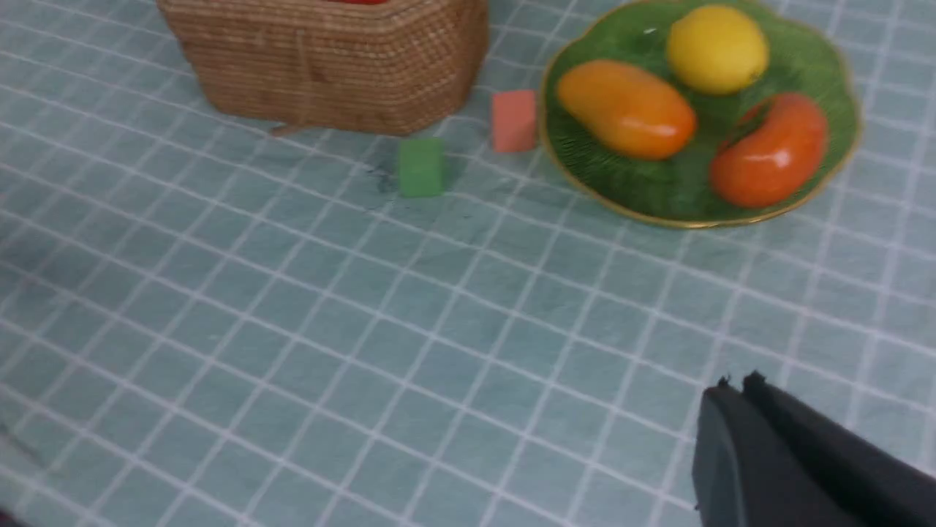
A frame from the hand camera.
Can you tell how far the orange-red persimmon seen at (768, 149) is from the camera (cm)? Maybe 47.7 cm.
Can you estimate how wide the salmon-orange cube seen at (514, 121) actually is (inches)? Just about 1.5 in.
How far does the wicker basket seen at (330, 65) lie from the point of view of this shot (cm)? Its depth is about 56.7 cm.
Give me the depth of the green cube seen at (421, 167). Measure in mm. Somewhere near 556 mm.
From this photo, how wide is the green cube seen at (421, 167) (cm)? Maybe 3.8 cm.
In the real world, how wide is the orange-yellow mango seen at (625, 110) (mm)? It measures about 68 mm.
